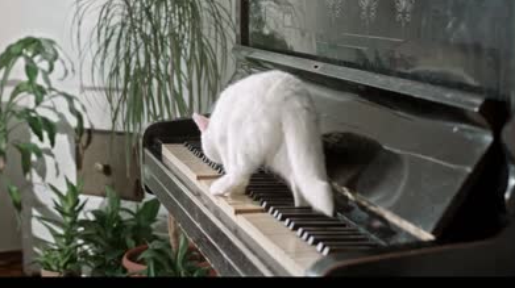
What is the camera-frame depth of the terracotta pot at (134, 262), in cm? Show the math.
Opposite edges: (139, 245), (139, 276)
Real size parallel to the image plane ≈ 9.5 cm
Size in pixels = 276 − 245 = 31 px
Focal length ≈ 840 px
Distance = focal length × real size / size in pixels = 840 × 9.5 / 31 = 257.4 cm
